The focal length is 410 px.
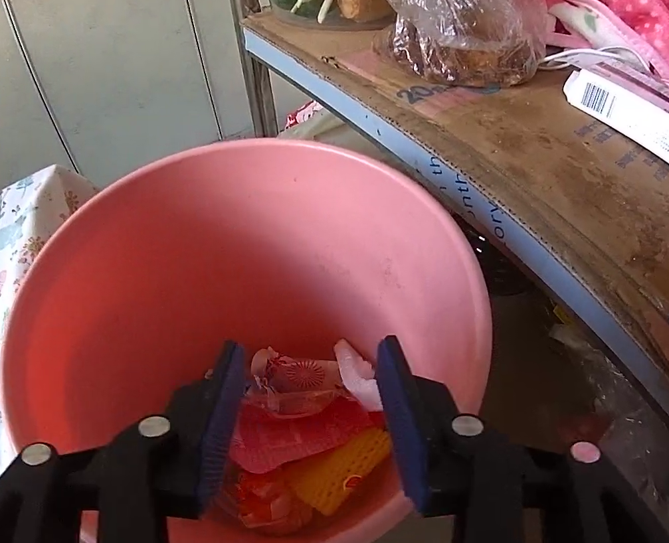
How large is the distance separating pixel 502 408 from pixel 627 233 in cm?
34.1

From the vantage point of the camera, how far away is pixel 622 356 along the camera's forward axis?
0.17m

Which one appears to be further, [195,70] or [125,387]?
[195,70]

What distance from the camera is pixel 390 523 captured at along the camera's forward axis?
0.11 m

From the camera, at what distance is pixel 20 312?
160 mm

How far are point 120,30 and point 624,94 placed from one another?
3.079ft

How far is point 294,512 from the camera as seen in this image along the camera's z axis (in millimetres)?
251

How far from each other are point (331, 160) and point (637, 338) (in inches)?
7.28

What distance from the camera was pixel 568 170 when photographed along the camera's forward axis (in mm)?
197

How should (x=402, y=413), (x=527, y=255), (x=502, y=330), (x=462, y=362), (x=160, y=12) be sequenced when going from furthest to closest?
(x=160, y=12) > (x=502, y=330) > (x=527, y=255) > (x=462, y=362) > (x=402, y=413)

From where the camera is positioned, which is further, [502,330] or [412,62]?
[502,330]

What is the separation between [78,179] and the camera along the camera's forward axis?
306 mm

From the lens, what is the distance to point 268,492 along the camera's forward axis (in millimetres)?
254

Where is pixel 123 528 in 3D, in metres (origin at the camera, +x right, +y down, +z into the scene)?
(-0.033, 0.043, 0.051)

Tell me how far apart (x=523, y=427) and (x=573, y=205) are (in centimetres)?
34.3

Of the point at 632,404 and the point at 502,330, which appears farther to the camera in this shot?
the point at 502,330

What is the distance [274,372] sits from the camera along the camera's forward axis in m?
0.34

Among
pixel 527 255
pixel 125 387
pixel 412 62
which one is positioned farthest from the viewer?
pixel 412 62

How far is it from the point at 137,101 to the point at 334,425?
0.90 m

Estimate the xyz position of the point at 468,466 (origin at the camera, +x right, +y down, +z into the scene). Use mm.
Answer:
(27, 39, 72)

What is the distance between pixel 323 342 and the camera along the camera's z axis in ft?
1.11

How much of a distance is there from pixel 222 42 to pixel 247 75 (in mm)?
476

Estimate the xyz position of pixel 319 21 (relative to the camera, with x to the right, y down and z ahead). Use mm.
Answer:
(-12, -251, 357)
